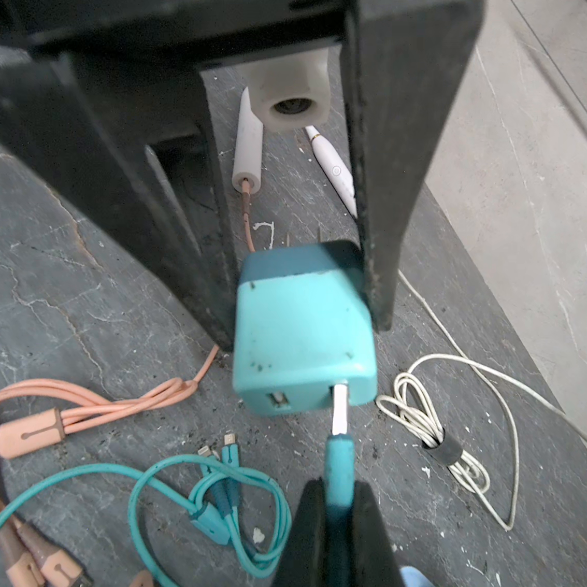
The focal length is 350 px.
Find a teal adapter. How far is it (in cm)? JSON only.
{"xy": [305, 348], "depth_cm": 9.5}
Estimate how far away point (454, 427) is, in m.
0.367
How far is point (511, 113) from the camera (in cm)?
52.0
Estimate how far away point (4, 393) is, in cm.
15.0
